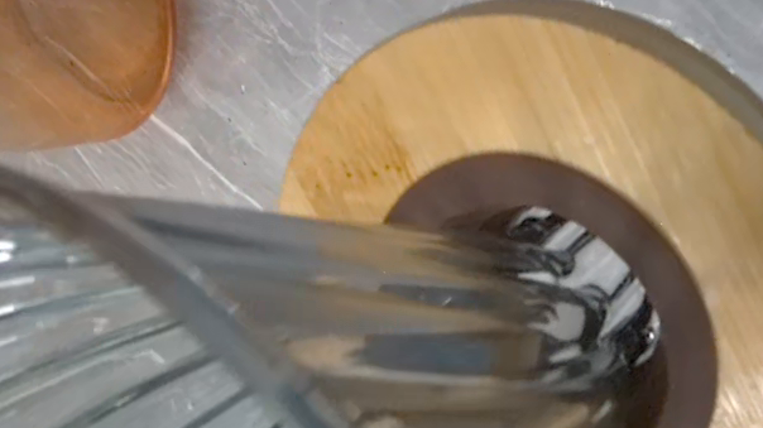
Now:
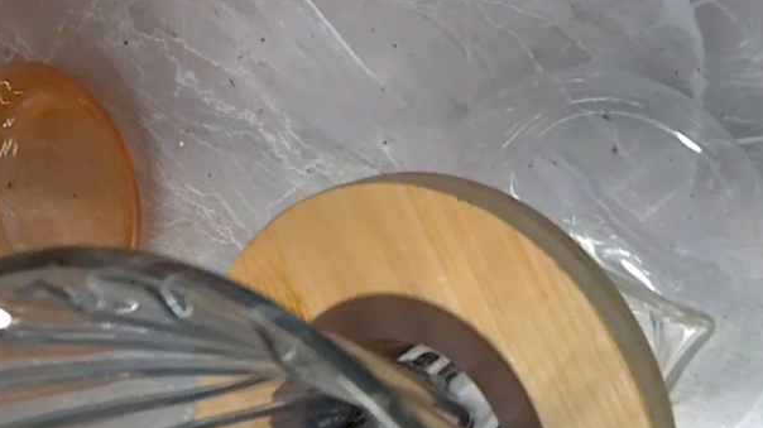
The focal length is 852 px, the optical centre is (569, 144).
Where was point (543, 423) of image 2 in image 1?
[709, 306]
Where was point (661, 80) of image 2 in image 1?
out of view
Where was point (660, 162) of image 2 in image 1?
out of view
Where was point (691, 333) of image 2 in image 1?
out of view
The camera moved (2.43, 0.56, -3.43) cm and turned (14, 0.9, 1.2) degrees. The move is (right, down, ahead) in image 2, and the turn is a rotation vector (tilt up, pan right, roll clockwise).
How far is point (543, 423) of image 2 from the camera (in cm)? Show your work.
Same point in image 1: (709, 306)
Lens distortion: small, but non-square pixels can throw off triangulation
Depth: about 14.6 cm
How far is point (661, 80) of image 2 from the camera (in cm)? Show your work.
Same point in image 1: out of view, so can't triangulate
Depth: about 25.9 cm
